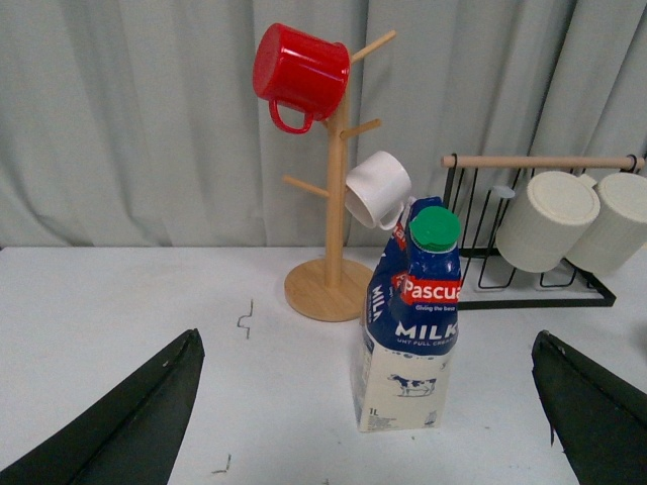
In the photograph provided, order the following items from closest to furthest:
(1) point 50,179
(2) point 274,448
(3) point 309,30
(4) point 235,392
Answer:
(2) point 274,448 < (4) point 235,392 < (3) point 309,30 < (1) point 50,179

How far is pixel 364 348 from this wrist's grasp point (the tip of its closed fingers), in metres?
0.241

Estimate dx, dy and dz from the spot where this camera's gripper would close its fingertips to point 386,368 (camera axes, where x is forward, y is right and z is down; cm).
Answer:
(20.6, 3.9, 7.0)

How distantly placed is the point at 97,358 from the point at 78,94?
0.301m

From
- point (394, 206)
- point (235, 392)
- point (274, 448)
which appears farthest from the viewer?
point (394, 206)

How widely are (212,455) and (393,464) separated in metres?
0.153

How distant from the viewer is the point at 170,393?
0.270 ft

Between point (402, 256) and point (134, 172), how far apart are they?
40.4cm

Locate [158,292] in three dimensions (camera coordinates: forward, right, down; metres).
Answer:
(0.534, -0.219, 0.058)

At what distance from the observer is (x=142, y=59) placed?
44.1cm

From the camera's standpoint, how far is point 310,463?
33.5 centimetres

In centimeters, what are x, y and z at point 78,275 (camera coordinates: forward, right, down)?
(56.3, -34.5, 3.8)

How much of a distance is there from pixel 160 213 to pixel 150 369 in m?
0.540

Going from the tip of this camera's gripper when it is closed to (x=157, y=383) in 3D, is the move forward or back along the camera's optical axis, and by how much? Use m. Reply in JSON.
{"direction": "back", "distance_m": 0.024}

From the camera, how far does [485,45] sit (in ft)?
1.513

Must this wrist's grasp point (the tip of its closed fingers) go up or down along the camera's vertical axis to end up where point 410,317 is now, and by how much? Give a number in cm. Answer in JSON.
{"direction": "down", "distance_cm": 2.5}

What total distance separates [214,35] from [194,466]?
428 mm

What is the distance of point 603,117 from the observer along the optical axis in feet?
1.689

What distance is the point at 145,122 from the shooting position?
0.482 meters

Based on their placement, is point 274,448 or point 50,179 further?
point 50,179

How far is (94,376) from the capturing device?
0.412 meters

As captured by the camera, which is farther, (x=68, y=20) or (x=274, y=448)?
(x=68, y=20)

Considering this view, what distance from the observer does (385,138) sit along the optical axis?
1.669 feet

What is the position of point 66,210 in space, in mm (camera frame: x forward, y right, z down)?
(573, -368, -54)

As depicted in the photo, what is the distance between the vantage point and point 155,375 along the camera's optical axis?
8.0 centimetres

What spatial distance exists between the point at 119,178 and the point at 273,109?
0.287m
